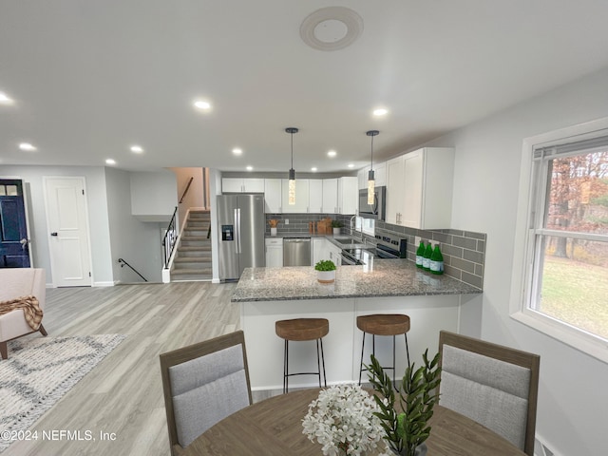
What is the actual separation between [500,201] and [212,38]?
2.26 metres

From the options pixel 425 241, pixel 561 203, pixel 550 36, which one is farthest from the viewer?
pixel 425 241

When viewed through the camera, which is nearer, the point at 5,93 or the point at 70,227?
the point at 5,93

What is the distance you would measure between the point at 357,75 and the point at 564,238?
1.66 meters

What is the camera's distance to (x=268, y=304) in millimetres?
2330

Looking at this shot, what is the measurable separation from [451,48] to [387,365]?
249cm

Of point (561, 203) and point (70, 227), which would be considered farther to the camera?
point (70, 227)

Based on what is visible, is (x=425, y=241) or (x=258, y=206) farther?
(x=258, y=206)

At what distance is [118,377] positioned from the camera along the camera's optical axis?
8.42 feet

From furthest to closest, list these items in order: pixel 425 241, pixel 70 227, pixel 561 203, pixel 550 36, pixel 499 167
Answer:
pixel 70 227
pixel 425 241
pixel 499 167
pixel 561 203
pixel 550 36

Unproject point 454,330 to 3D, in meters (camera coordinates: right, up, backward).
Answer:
(1.42, -0.96, -2.52)

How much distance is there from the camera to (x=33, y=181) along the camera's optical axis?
5.00 m

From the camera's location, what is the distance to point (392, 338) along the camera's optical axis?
247 centimetres

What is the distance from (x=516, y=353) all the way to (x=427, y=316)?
130 centimetres

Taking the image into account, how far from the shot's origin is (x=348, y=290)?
228 centimetres

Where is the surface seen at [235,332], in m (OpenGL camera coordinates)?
(-0.37, -0.56, -1.43)

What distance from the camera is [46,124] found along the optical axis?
8.06 ft

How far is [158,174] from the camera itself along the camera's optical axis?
632cm

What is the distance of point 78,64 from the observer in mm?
1393

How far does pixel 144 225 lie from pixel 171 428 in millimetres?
6747

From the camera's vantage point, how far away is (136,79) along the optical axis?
1.55 meters

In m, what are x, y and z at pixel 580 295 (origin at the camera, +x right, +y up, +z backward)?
(1.68, -0.41, -1.62)

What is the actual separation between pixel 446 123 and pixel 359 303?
5.88 feet
